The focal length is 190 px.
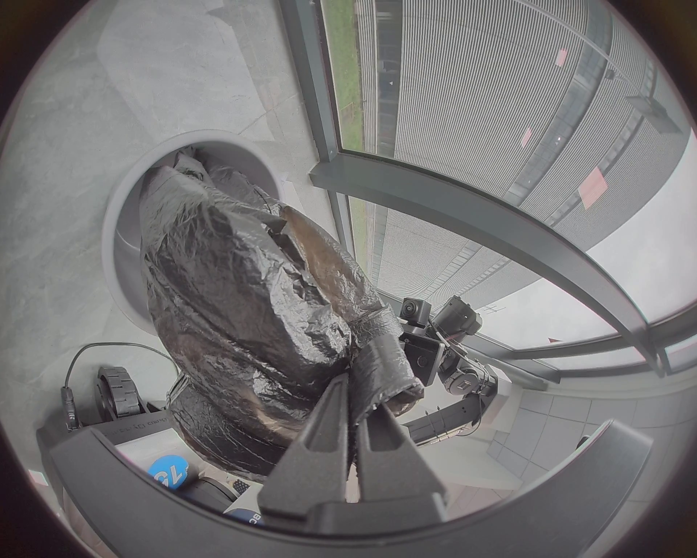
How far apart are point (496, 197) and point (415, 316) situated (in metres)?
0.58

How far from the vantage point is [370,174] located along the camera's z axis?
562 millimetres

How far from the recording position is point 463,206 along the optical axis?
500mm

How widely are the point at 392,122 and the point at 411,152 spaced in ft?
0.37

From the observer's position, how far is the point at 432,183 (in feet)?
1.76

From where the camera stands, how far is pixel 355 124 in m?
0.50

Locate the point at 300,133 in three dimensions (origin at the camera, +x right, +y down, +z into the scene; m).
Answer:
(-0.147, -0.437, 0.460)

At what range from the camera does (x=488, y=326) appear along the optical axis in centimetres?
141.8

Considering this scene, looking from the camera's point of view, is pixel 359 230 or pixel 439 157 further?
pixel 359 230

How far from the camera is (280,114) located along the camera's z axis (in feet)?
1.21

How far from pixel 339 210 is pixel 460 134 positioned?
1.898 ft

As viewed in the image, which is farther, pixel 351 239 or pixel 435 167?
pixel 351 239

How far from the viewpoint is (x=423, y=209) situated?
1.708 feet

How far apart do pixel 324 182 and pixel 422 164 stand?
0.34 meters

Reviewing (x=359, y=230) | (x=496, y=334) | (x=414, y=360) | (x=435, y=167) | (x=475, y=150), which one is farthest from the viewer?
(x=496, y=334)

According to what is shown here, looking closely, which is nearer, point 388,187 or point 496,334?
point 388,187

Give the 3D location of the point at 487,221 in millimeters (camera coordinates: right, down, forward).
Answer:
(423, -177, 481)

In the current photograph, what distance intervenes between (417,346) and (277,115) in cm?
58.0

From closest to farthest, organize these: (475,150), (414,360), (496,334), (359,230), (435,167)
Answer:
(414,360), (475,150), (435,167), (359,230), (496,334)

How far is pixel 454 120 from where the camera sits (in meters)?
0.37

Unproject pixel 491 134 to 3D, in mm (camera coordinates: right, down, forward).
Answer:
(378, -386, 343)

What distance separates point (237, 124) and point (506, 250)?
2.603 ft

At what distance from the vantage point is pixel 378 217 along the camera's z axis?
3.029ft
